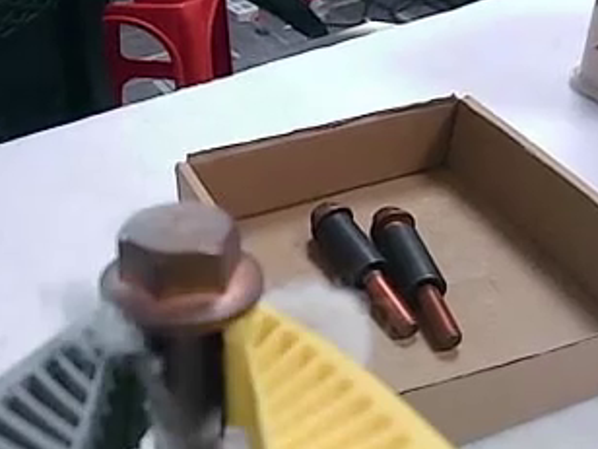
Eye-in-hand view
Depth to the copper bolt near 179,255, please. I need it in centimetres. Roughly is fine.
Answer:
12 cm
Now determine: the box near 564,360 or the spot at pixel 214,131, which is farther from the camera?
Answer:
the spot at pixel 214,131
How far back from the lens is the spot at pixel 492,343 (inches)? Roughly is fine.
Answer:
14 in
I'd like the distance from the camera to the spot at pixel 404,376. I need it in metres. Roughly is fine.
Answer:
0.35 m
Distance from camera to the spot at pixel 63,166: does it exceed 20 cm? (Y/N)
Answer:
Y
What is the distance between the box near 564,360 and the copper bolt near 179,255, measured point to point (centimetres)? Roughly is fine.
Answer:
23 cm
